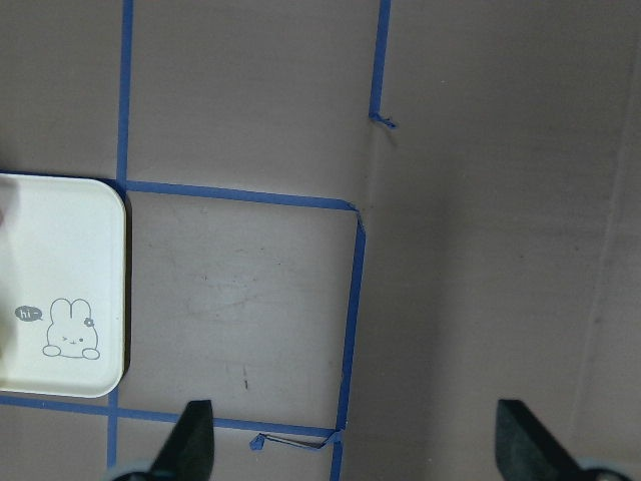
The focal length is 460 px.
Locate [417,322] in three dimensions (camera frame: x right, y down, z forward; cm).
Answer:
(9.5, 8.0, 46.9)

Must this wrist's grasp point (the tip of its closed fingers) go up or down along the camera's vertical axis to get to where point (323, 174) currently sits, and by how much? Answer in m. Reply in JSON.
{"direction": "up", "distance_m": 0.123}

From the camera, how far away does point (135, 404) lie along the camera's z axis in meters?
0.49

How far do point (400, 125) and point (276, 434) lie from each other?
13.38 inches

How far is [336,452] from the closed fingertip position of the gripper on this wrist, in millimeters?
369

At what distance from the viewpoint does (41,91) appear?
44.8 cm

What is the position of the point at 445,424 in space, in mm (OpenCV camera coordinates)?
(127, 189, 483)

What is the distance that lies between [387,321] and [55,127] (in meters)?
0.38

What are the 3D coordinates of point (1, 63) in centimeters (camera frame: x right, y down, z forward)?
(-31.0, -17.3, 44.5)

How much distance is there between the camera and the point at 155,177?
0.46 metres

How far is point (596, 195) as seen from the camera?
17.66 inches

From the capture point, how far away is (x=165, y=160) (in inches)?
17.88

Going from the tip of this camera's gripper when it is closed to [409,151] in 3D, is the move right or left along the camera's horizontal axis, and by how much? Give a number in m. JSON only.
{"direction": "right", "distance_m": 0.071}

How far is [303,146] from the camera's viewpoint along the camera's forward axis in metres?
0.45

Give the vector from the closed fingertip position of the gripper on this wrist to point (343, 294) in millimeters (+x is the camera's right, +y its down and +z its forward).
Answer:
(8, -5, 307)

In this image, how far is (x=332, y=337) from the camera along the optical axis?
47.4cm

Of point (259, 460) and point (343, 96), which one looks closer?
point (343, 96)

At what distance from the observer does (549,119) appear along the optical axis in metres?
0.44

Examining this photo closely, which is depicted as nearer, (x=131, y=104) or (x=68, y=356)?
(x=131, y=104)

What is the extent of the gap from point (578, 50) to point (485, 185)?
14.9 cm

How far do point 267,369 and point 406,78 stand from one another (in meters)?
0.32

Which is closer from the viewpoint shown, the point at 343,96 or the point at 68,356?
the point at 343,96

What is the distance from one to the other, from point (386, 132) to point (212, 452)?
358 millimetres

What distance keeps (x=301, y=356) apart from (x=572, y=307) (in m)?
0.28

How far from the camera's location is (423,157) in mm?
448
